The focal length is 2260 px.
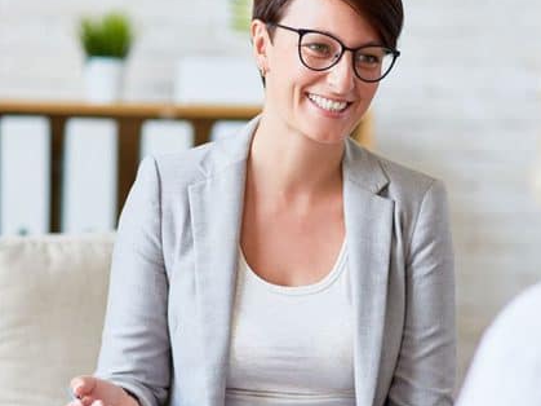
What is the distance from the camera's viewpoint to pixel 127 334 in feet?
10.00

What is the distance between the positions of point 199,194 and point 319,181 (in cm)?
20

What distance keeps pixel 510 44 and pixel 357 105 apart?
305cm

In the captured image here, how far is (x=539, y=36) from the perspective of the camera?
20.0 feet

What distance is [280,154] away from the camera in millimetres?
3197

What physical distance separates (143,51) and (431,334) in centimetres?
294

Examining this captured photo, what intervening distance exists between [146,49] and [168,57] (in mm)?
61

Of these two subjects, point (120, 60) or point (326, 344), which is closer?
point (326, 344)

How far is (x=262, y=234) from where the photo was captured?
3172 mm

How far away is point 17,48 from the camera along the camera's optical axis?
5.86 m

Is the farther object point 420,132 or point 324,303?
point 420,132

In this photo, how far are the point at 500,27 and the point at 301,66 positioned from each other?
10.1 feet

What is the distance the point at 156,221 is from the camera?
3.10 metres

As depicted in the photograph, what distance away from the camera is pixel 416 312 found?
3.10 metres

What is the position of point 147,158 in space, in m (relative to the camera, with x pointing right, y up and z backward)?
(-0.17, 0.06, -3.21)

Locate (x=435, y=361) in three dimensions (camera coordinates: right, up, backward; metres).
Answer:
(0.23, -0.22, -3.09)

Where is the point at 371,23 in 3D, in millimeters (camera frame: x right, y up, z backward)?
(135, 239, -3030)

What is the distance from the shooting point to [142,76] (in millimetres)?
5932

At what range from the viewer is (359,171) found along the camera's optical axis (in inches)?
126

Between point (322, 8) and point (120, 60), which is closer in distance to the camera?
point (322, 8)

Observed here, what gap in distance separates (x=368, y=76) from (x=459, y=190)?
304 cm
